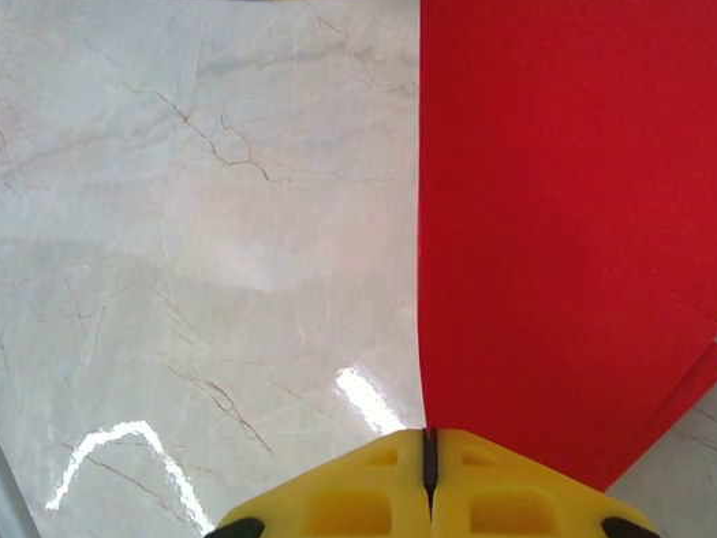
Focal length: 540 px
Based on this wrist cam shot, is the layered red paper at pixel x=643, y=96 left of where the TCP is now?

nope

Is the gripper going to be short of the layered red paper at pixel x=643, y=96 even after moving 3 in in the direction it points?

nope

